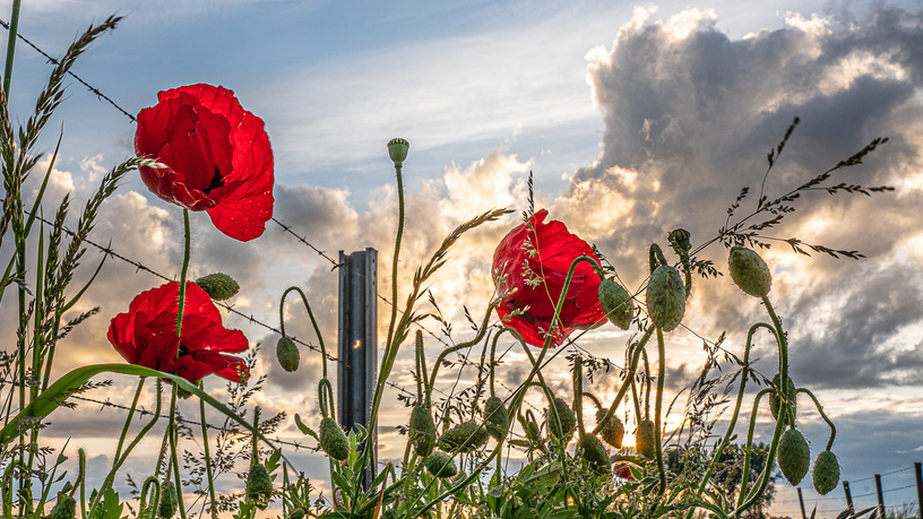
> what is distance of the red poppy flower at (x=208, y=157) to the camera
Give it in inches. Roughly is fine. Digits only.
19
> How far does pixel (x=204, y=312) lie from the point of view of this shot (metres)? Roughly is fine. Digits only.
0.49
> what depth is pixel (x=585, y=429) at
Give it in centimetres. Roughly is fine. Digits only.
50
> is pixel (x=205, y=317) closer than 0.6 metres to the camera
yes
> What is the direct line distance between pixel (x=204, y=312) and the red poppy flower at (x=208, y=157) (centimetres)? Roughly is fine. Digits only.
7
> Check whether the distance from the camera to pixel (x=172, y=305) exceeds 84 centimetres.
no
